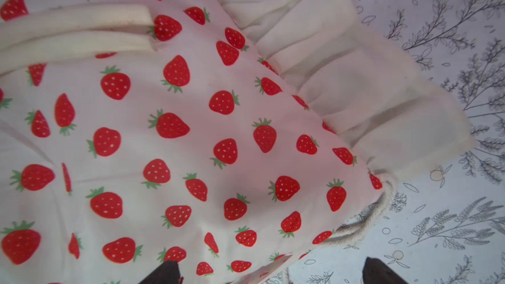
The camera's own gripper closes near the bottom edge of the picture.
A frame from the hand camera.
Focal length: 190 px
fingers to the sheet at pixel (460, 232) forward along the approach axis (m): 0.063
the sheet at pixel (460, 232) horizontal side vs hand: right
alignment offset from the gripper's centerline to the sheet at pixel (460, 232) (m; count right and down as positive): (0.164, 0.036)
